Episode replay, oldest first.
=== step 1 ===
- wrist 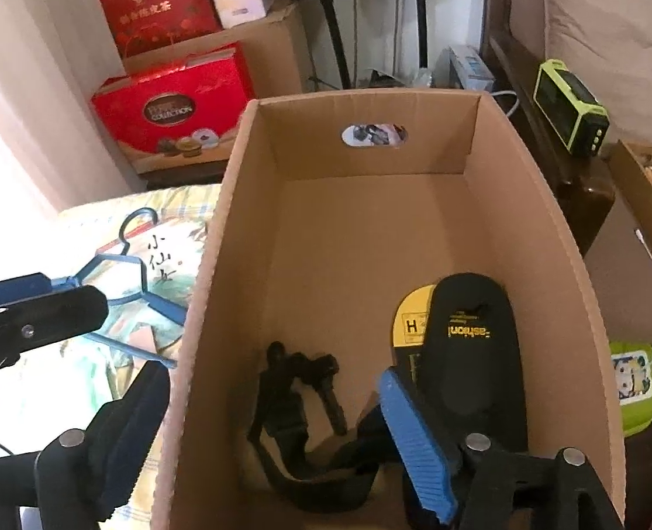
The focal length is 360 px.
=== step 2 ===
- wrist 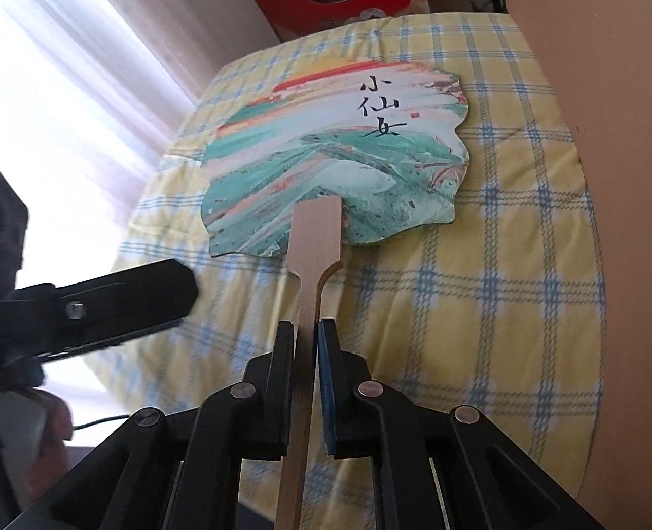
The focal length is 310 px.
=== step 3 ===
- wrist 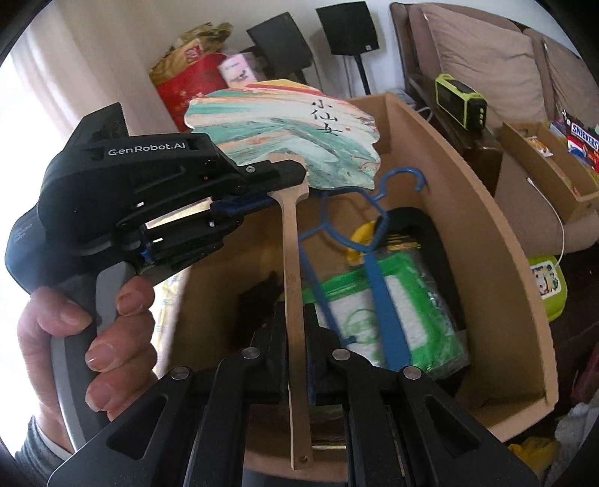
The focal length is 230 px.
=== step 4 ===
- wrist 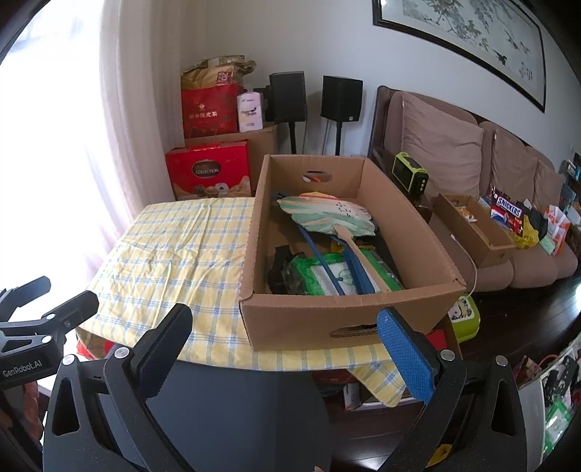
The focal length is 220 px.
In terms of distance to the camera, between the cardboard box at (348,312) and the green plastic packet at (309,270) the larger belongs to the green plastic packet.
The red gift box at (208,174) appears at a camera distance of 80 centimeters.
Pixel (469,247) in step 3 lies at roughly 15 centimeters from the camera.
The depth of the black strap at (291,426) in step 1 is 25 centimeters.
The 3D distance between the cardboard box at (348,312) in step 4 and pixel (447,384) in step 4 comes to 14 centimeters.
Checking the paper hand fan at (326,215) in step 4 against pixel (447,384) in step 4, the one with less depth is pixel (447,384) in step 4.
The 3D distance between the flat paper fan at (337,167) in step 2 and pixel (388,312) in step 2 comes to 9 centimeters.
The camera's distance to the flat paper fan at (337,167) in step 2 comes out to 17 centimeters.
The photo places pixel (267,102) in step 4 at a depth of 90 centimeters.
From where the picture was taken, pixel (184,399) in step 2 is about 16 centimeters away.
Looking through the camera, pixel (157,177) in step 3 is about 8 centimeters away.
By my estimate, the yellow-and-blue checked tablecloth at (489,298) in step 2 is 12 centimeters from the camera.
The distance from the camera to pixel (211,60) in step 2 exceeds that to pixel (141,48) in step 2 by 8 centimeters.
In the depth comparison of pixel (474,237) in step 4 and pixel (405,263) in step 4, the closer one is pixel (405,263) in step 4.
